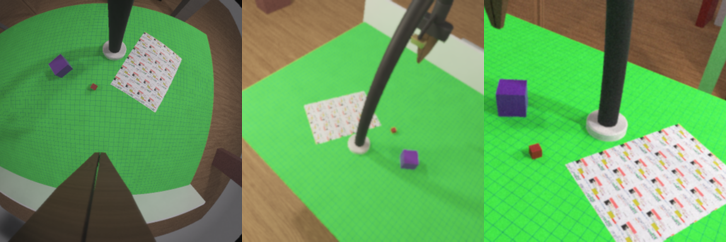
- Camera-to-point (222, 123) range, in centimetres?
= 144.0
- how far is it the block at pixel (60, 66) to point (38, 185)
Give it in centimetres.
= 63.9
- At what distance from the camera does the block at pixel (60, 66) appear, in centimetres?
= 29.7
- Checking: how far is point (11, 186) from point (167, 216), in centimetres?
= 86.3
